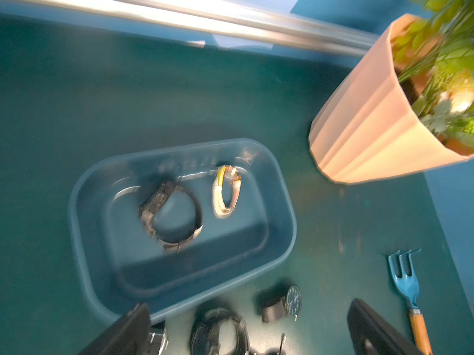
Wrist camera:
Prompt: Horizontal position check: is the watch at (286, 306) right or left of the blue-grey storage box at (128, 271) in the image?
Response: right

Prompt: Ignoring horizontal offset, is the peach flowerpot down or up from the watch in the frame?
Response: up

Prompt: In the camera view, which horizontal direction from the peach flowerpot is the gripper in?
Response: left

Prompt: To be placed on the peach flowerpot, does the blue-grey storage box at (128, 271) have to go down or up in the frame?
Response: up

